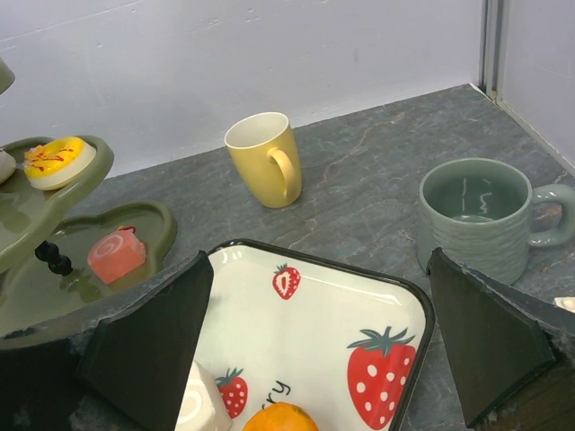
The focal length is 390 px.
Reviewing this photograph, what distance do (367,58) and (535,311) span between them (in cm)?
60.4

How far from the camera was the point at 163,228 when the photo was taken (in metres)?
0.529

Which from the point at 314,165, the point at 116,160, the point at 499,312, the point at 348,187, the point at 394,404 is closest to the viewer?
the point at 499,312

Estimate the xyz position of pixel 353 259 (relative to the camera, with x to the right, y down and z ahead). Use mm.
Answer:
(71, 46, 408)

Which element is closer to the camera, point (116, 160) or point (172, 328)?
point (172, 328)

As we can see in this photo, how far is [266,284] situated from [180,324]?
0.296 metres

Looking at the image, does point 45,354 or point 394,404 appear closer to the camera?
point 45,354

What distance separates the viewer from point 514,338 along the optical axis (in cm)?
8.0

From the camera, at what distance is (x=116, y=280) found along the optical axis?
481mm

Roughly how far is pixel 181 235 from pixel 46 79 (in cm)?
34.6

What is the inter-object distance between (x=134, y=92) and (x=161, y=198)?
184mm

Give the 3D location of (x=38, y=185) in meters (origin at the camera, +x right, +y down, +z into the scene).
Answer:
(-0.244, -0.030, 0.404)

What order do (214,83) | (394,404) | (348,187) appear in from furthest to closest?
(214,83) → (348,187) → (394,404)

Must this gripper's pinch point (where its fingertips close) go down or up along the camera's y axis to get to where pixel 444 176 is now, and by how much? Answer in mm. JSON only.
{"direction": "up", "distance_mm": 54}

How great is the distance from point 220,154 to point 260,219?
0.668ft

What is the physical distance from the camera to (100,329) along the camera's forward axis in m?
0.080

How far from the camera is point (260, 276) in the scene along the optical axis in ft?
1.392

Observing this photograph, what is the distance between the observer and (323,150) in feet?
1.908

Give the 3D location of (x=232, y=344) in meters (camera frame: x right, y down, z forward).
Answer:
(-0.051, 0.122, 0.371)

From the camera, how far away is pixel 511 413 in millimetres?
81

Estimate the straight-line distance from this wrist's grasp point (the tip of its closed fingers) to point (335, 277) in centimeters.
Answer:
24.7

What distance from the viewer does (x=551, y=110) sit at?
499 millimetres

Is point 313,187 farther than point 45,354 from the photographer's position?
Yes

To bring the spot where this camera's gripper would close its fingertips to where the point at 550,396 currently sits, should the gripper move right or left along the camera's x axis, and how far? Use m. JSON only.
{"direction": "right", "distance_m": 0.036}

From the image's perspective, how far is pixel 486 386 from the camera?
0.308 ft

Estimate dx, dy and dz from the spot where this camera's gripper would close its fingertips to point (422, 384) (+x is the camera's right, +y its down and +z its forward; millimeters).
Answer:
(93, 114, 142)

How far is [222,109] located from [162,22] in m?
0.152
